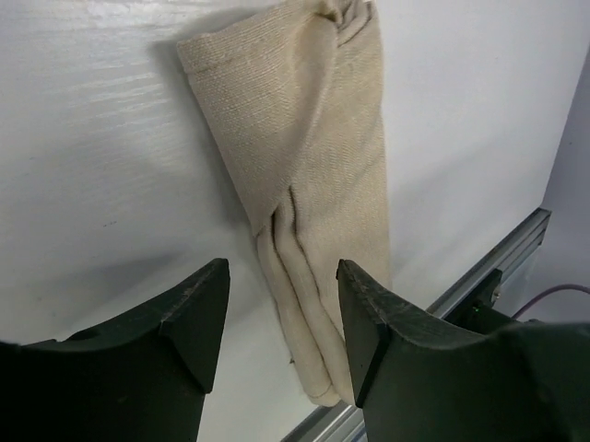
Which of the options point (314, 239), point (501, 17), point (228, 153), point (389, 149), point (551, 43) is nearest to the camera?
point (228, 153)

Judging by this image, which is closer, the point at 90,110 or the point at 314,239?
the point at 90,110

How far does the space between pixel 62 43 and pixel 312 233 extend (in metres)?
0.123

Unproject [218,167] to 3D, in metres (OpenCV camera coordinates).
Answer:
(-0.034, -0.026, 0.156)

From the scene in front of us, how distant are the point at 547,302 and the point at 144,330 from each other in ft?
2.620

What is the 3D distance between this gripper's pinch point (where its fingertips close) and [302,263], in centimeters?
3.6

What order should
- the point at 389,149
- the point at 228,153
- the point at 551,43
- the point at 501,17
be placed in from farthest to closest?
the point at 551,43, the point at 501,17, the point at 389,149, the point at 228,153

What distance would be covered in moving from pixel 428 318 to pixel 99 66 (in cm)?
12.3

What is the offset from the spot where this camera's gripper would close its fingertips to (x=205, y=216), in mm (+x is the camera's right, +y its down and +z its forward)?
(-35, -20, 11)

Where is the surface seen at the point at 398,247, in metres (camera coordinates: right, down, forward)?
(0.082, 0.017, 0.294)

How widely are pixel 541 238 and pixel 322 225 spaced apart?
0.626 meters

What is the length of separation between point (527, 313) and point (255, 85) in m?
0.795

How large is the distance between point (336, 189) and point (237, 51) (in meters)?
0.085

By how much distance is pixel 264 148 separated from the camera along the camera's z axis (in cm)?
13.9

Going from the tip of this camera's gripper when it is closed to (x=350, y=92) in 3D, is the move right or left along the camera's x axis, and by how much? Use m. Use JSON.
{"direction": "right", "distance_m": 0.030}

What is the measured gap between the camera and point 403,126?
0.239 metres

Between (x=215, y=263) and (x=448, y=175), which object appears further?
(x=448, y=175)

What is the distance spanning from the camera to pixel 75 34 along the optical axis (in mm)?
107

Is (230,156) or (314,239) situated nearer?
(230,156)

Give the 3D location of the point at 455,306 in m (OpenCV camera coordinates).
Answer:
(0.191, 0.096, 0.432)

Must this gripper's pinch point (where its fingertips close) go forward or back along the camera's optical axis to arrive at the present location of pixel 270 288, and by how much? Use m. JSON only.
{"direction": "forward", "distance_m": 0.056}

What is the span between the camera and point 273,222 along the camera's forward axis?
16.9cm

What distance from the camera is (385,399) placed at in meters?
0.070

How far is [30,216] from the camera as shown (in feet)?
0.379

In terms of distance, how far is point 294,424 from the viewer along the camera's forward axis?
279 mm

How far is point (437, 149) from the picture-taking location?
28.2cm

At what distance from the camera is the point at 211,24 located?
0.437 ft
